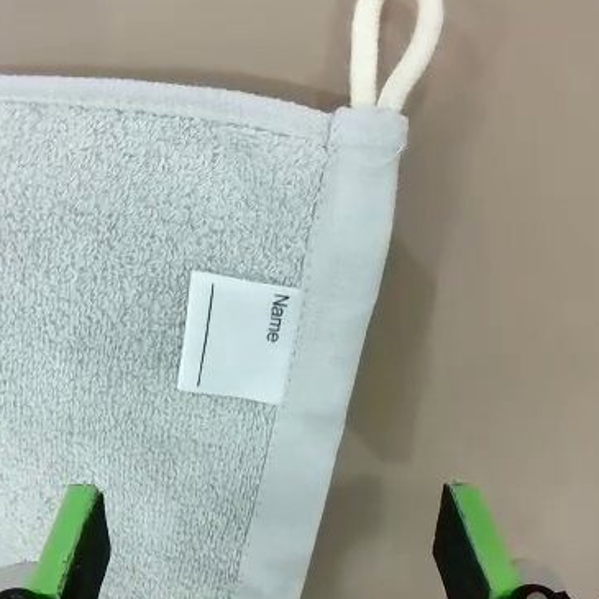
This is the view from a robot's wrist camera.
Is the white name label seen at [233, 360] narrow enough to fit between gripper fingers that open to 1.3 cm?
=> no
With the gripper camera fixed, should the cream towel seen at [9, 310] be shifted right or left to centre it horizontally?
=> right
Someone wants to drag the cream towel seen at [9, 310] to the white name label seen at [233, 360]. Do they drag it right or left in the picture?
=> right
